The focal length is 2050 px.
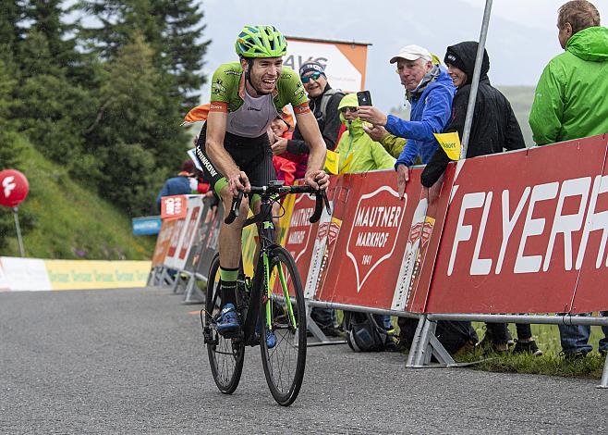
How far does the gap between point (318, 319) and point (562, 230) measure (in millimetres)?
7514

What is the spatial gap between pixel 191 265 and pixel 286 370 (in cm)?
2291

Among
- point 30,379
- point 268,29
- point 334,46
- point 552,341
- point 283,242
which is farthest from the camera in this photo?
point 334,46

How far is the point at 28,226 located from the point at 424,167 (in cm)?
6146

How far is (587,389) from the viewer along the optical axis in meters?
11.9

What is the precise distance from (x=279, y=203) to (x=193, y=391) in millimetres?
1634

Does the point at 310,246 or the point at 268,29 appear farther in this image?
the point at 310,246

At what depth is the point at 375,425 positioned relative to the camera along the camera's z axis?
10046 millimetres

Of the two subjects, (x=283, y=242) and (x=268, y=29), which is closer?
(x=268, y=29)

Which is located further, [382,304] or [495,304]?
[382,304]

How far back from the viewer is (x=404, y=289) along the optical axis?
50.6 ft

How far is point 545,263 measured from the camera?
12.8 meters

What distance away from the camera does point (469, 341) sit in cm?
1540

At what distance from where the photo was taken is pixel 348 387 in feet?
42.2

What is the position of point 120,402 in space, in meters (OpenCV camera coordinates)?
(-1.11, 1.11, 12.38)

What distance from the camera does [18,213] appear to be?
74461 mm

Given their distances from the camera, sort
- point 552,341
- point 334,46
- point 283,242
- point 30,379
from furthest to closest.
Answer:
point 334,46
point 283,242
point 552,341
point 30,379

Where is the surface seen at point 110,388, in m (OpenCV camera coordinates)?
(-1.29, 1.14, 13.69)

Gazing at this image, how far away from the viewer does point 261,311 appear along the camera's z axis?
39.4 feet

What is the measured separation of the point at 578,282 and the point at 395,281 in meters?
3.76

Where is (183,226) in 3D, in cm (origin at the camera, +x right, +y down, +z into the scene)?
(-225, 16, 3825)

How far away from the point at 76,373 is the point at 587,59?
4.56m

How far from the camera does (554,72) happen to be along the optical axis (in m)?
13.8
